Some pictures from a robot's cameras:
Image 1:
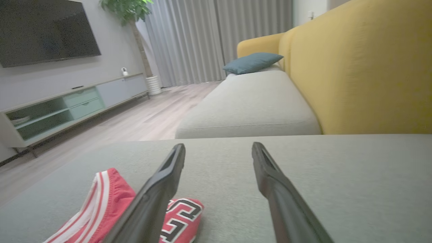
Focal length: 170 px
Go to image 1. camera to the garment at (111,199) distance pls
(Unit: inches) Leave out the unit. 9.4
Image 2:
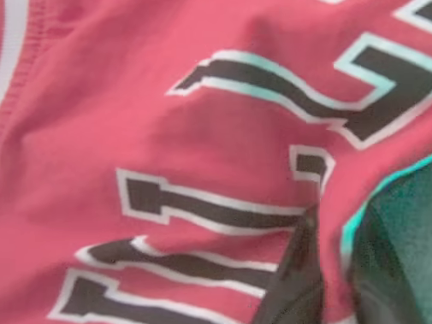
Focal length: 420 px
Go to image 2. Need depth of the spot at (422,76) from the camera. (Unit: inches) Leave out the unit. 3.2
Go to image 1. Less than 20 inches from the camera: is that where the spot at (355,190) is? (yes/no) Yes
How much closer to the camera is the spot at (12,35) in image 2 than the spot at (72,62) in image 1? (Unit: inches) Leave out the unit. 80.6
